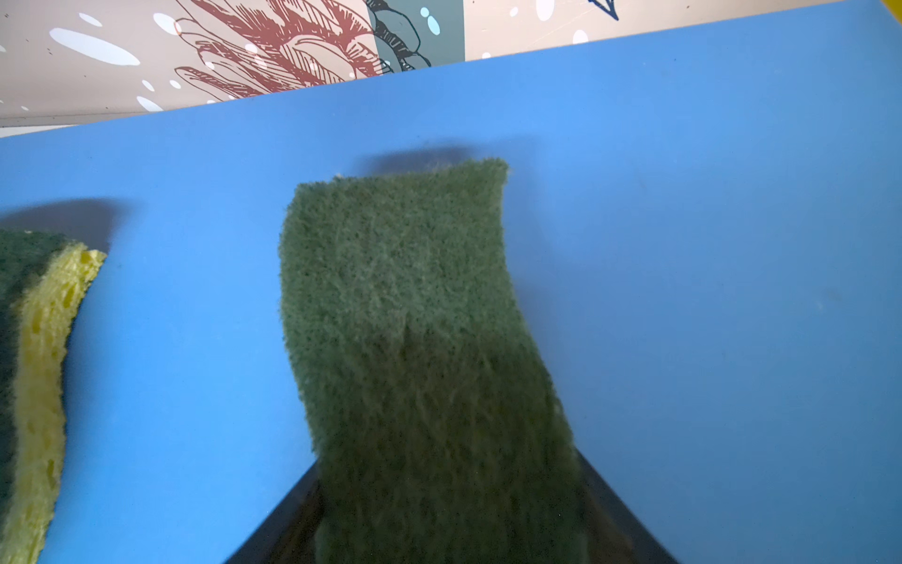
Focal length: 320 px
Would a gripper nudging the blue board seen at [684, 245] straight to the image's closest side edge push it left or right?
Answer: right
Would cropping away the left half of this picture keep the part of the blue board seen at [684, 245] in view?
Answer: yes
